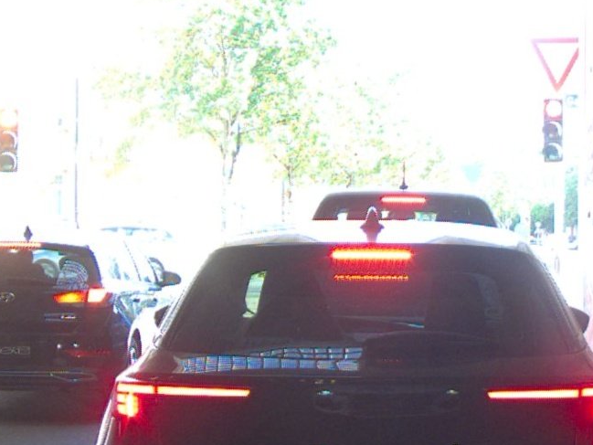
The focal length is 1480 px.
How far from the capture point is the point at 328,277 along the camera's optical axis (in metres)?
4.75

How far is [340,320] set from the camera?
5689 millimetres

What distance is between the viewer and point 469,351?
4366mm

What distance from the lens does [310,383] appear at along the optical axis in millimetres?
4243

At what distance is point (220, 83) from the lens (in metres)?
55.8

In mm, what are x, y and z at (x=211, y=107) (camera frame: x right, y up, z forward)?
(-3051, 3982, 53978)

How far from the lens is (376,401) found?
4206mm

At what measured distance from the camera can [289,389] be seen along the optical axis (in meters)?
4.28

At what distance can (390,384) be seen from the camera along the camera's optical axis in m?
4.30

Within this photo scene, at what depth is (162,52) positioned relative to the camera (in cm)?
6072
